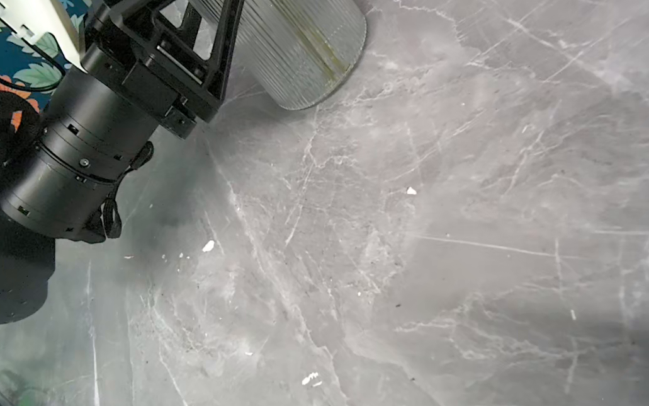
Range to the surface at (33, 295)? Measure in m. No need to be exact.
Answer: 0.27 m
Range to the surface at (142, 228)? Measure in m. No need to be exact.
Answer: 0.42 m
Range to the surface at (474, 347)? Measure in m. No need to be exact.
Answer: 0.18 m
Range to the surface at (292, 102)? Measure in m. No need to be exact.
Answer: 0.32 m
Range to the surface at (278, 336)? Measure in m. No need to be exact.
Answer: 0.26 m
